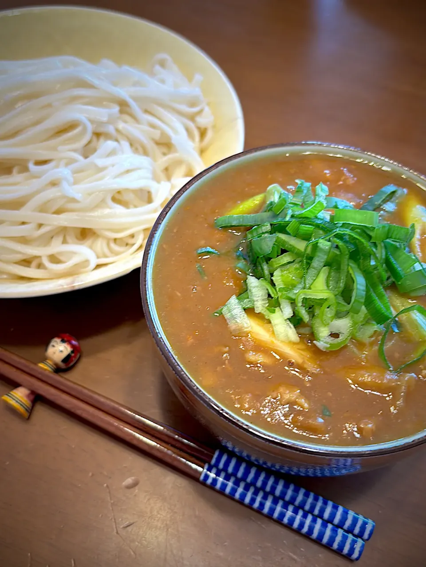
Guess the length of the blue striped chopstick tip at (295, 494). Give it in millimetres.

78

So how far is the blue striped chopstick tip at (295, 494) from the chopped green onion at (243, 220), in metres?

0.126

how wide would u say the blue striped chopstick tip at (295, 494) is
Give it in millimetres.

8

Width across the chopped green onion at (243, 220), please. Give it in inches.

0.2

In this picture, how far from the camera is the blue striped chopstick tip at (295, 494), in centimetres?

30.1

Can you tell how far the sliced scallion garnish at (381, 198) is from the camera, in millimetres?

322

